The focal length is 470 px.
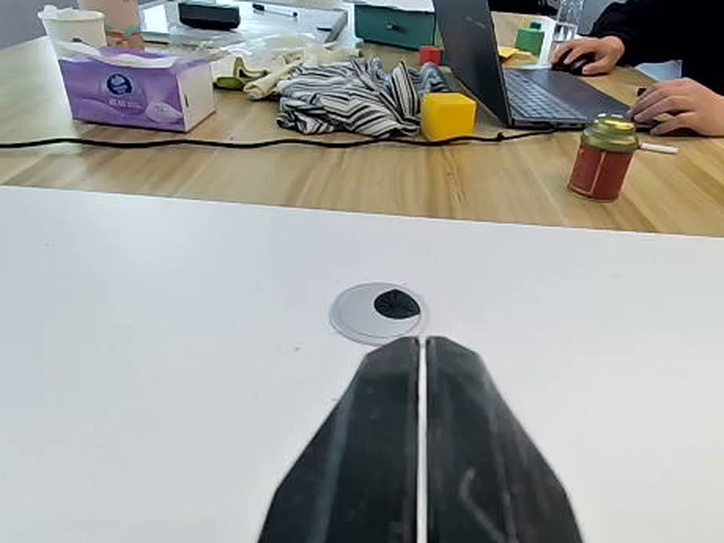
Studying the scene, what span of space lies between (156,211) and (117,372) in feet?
0.51

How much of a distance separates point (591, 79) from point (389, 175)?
655 mm

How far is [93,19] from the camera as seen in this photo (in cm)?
59.5

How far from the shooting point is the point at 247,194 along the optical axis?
424 millimetres

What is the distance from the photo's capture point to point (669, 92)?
0.65m

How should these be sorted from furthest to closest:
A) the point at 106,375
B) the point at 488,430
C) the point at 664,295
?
the point at 664,295, the point at 106,375, the point at 488,430

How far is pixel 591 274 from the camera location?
32.4 centimetres

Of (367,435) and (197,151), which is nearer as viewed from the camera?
(367,435)

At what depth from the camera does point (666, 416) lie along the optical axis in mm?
224

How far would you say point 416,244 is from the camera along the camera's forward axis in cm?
34.3

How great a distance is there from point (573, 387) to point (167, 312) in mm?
222

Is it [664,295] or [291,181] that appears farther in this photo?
[291,181]

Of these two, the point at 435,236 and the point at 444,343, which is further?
the point at 435,236

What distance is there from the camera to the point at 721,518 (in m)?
0.18

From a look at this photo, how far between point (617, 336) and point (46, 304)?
32.2cm

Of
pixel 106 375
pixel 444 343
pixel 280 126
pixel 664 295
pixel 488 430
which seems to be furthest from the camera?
pixel 280 126

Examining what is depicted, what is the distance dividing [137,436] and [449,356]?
0.17 meters

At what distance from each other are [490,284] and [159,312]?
19.8 centimetres

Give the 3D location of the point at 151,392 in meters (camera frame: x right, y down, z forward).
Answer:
(-0.095, 0.056, 0.226)

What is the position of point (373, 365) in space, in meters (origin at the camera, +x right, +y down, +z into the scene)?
(0.002, 0.016, 0.080)

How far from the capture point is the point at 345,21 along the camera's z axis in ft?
3.63

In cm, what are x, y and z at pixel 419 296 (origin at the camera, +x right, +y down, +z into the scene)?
(3.6, 1.6, 29.3)

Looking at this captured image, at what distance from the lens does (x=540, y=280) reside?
0.32 metres
